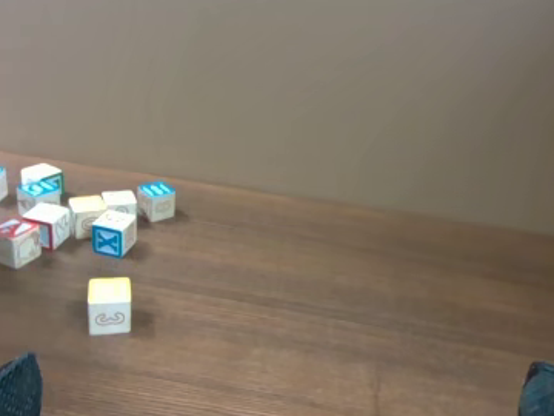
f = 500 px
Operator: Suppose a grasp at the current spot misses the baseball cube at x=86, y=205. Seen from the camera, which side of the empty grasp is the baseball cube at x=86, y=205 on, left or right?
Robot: left
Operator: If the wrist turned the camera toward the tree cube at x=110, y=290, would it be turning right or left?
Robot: left
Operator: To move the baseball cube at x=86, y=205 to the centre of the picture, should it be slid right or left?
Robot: right
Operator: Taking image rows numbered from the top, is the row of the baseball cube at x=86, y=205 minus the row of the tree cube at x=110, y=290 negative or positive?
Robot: negative
